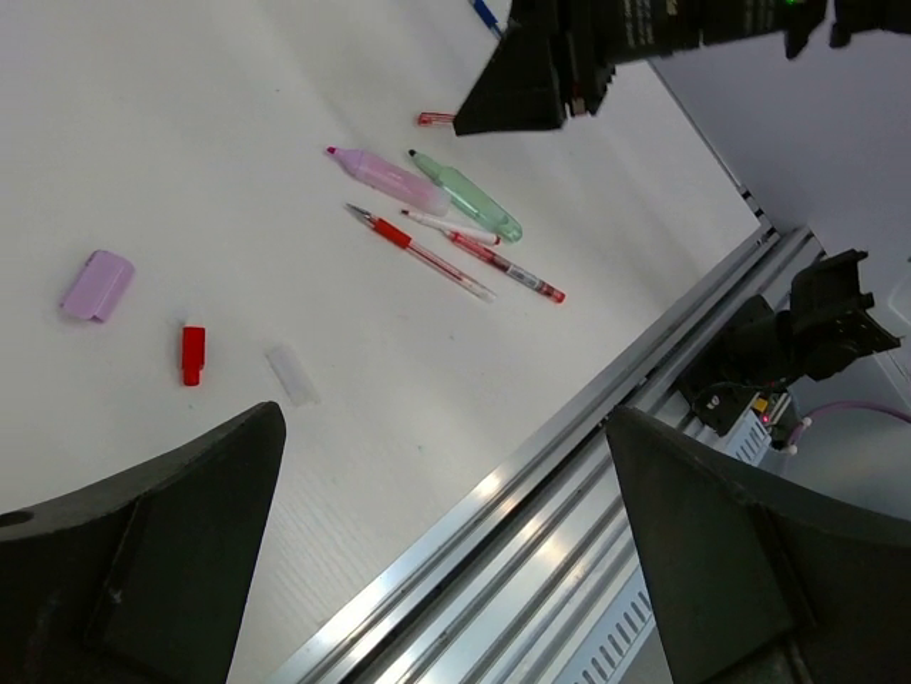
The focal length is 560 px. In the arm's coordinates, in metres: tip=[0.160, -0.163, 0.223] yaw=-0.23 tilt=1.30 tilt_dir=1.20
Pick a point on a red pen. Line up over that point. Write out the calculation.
Red pen: at (460, 241)
Going straight down, the gripper lands at: (284, 503)
Error right in the picture ≈ 0.111 m
Error up in the picture ≈ 0.213 m
Picture right, in the arm's axes = (cos(yaw), sin(yaw)) = (cos(-0.23), sin(-0.23)) = (0.974, -0.228)
Picture up, in the arm's axes = (-sin(yaw), cos(yaw)) = (0.228, 0.974)
Move = error right × picture right + error up × picture up = 0.111 × (0.974, -0.228) + 0.213 × (0.228, 0.974) = (0.157, 0.182) m
Goal = tip + move = (0.160, -0.163) + (0.157, 0.182) = (0.317, 0.019) m
Distance to move = √(0.157² + 0.182²) = 0.240 m
Lined up before moving (within 0.02 m)? 0.240 ≥ 0.02, so no
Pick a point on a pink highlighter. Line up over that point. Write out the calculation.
Pink highlighter: at (372, 170)
Going straight down, the gripper lands at: (284, 503)
Error right in the picture ≈ 0.031 m
Error up in the picture ≈ 0.248 m
Picture right, in the arm's axes = (cos(yaw), sin(yaw)) = (cos(-0.23), sin(-0.23)) = (0.974, -0.228)
Picture up, in the arm's axes = (-sin(yaw), cos(yaw)) = (0.228, 0.974)
Move = error right × picture right + error up × picture up = 0.031 × (0.974, -0.228) + 0.248 × (0.228, 0.974) = (0.087, 0.234) m
Goal = tip + move = (0.160, -0.163) + (0.087, 0.234) = (0.247, 0.071) m
Distance to move = √(0.087² + 0.234²) = 0.250 m
Lined up before moving (within 0.02 m)? 0.250 ≥ 0.02, so no
